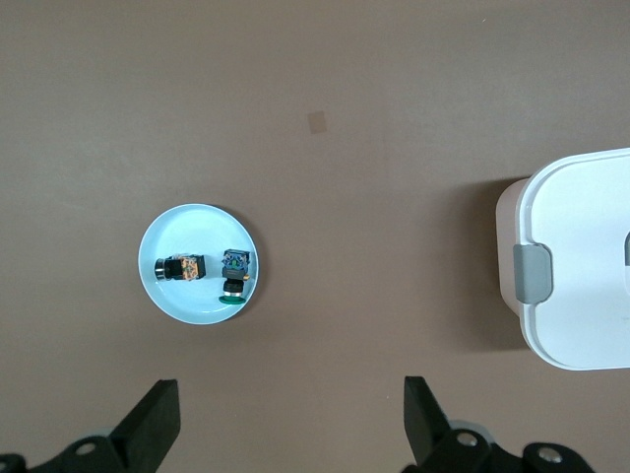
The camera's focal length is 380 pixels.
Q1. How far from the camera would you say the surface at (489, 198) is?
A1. Approx. 544 mm

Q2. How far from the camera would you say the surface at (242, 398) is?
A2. Approx. 613 mm

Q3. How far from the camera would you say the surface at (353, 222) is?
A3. Approx. 563 mm

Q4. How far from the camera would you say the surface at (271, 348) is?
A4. Approx. 598 mm

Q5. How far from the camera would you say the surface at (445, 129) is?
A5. Approx. 536 mm

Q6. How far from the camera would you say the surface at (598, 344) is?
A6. Approx. 405 mm

